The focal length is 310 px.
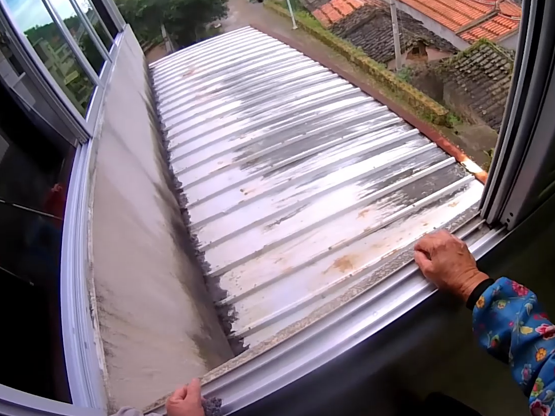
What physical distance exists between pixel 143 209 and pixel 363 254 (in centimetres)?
124.9

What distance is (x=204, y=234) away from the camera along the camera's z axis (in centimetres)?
206.3

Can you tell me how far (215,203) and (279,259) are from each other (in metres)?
0.664

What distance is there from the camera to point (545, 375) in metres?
0.206

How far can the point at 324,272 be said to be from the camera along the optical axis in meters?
1.757

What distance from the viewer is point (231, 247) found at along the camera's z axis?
77.44 inches

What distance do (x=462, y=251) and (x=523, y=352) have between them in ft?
0.620

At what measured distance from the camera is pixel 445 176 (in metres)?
2.019

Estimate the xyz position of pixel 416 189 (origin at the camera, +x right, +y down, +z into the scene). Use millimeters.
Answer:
(957, -143, 2018)

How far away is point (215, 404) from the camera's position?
1.362ft

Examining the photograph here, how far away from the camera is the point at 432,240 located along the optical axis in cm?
43.6

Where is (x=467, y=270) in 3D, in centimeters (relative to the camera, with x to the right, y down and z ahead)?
(27.4, 8.8, 38.5)

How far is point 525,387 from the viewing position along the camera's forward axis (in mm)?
238

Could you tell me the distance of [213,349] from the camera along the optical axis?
4.106 feet

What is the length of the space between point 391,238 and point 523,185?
1.512m

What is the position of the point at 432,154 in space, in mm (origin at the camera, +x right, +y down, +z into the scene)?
(1150, -426, 2129)

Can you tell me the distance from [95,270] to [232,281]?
108.2 cm
